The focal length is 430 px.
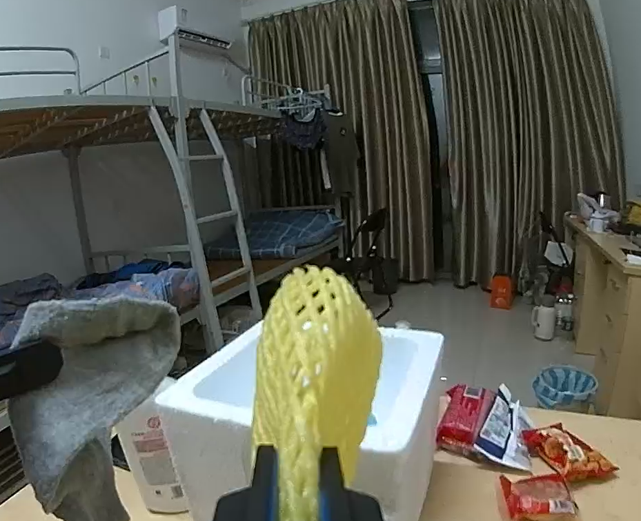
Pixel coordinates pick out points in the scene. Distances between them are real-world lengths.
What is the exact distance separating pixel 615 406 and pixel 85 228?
2.987 m

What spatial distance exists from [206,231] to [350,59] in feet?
6.566

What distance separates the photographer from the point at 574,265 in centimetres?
248.4

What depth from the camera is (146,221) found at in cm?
290.2

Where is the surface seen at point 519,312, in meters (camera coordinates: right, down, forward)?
(1.475, 0.330, 2.882)

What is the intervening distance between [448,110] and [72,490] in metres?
3.661

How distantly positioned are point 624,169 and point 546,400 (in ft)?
8.072

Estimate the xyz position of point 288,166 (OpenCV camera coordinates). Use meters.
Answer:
(-0.294, -0.912, 4.017)

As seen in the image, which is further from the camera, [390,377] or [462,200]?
[462,200]

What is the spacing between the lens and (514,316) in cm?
280.0

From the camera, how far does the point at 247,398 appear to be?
0.342 metres

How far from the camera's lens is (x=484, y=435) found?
0.389m

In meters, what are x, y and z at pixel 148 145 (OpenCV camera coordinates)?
(-1.247, -0.906, 2.895)

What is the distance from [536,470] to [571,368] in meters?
1.384

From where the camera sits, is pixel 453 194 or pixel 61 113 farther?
pixel 453 194

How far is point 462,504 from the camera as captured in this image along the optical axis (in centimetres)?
33.4

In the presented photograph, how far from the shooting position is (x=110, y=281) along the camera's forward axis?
80.79 inches

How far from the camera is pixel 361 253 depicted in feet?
10.848

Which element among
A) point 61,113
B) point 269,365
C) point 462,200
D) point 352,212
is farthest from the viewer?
point 352,212

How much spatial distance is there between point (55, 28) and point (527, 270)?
377.1 cm

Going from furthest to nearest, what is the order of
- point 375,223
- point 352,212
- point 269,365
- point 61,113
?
point 352,212 → point 375,223 → point 61,113 → point 269,365

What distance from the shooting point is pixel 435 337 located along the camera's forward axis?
1.122ft

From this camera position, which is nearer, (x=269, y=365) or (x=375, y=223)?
(x=269, y=365)
